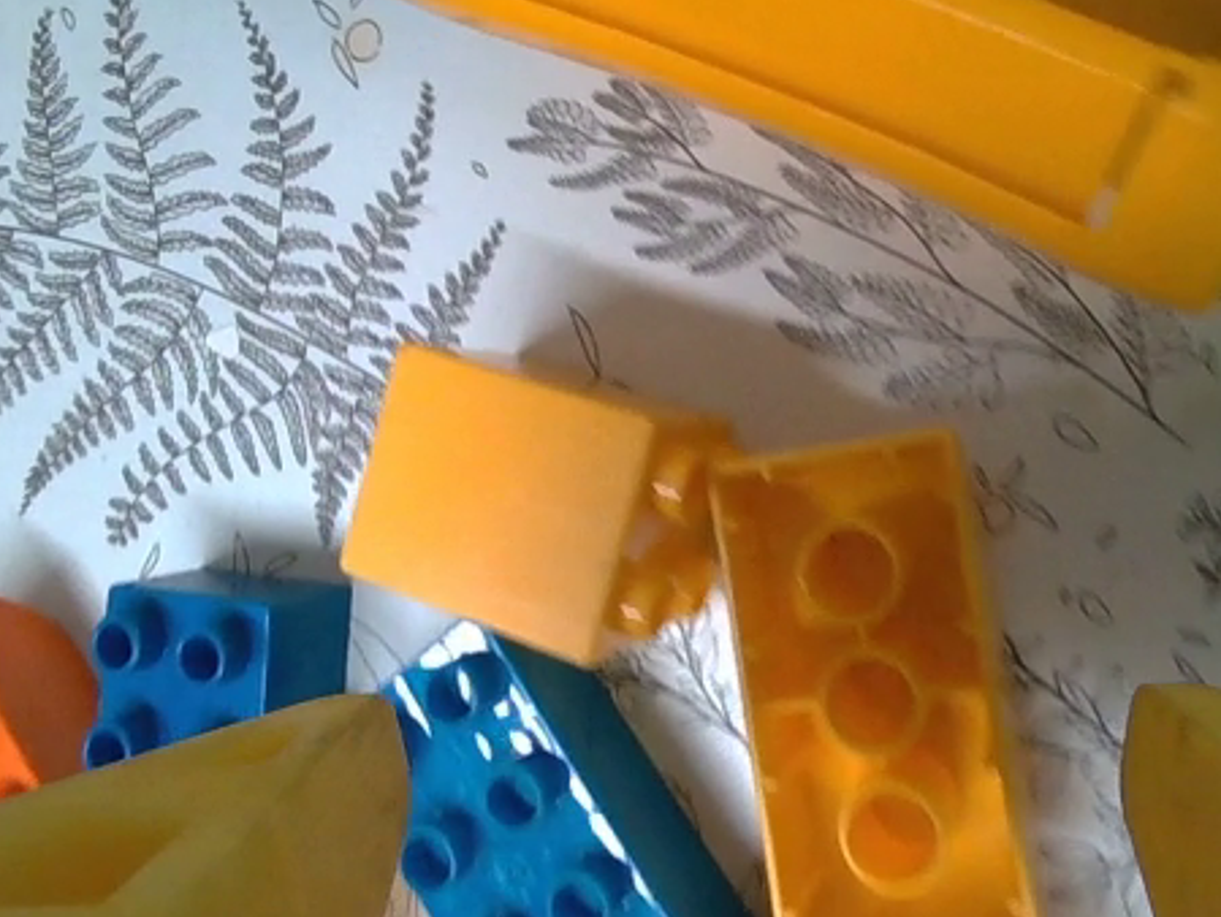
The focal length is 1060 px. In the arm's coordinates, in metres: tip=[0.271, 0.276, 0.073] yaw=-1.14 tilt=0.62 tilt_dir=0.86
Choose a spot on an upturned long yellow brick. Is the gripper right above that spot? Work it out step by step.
Upturned long yellow brick: at (866, 704)
Spot straight below the gripper: (853, 658)
Error right in the image ≈ 0.001 m
Error up in the image ≈ -0.005 m
Image right, in the arm's axes = (cos(yaw), sin(yaw)) = (cos(-1.14), sin(-1.14)) = (0.418, -0.909)
Image up, in the arm's axes = (-sin(yaw), cos(yaw)) = (0.909, 0.418)
Move = error right × image right + error up × image up = 0.001 × (0.418, -0.909) + (-0.005) × (0.909, 0.418) = (-0.004, -0.003) m
Target = tip + move = (0.271, 0.276) + (-0.004, -0.003) = (0.267, 0.273) m
Distance to move = √((-0.004)² + (-0.003)²) = 0.005 m
Lined up (within 0.02 m)? 0.005 < 0.02, so yes
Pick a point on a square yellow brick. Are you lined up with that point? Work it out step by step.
Square yellow brick: at (511, 503)
Spot straight below the gripper: (853, 658)
Error right in the image ≈ -0.041 m
Error up in the image ≈ 0.021 m
Image right, in the arm's axes = (cos(yaw), sin(yaw)) = (cos(-1.14), sin(-1.14)) = (0.418, -0.909)
Image up, in the arm's axes = (-sin(yaw), cos(yaw)) = (0.909, 0.418)
Move = error right × image right + error up × image up = -0.041 × (0.418, -0.909) + 0.021 × (0.909, 0.418) = (0.002, 0.046) m
Target = tip + move = (0.271, 0.276) + (0.002, 0.046) = (0.273, 0.322) m
Distance to move = √(0.002² + 0.046²) = 0.046 m
Lined up (within 0.02 m)? 0.046 ≥ 0.02, so no
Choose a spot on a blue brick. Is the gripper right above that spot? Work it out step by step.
Blue brick: at (541, 842)
Spot straight below the gripper: (853, 658)
Error right in the image ≈ -0.043 m
Error up in the image ≈ -0.025 m
Image right, in the arm's axes = (cos(yaw), sin(yaw)) = (cos(-1.14), sin(-1.14)) = (0.418, -0.909)
Image up, in the arm's axes = (-sin(yaw), cos(yaw)) = (0.909, 0.418)
Move = error right × image right + error up × image up = -0.043 × (0.418, -0.909) + (-0.025) × (0.909, 0.418) = (-0.041, 0.029) m
Target = tip + move = (0.271, 0.276) + (-0.041, 0.029) = (0.230, 0.305) m
Distance to move = √((-0.041)² + 0.029²) = 0.050 m
Lined up (within 0.02 m)? 0.050 ≥ 0.02, so no
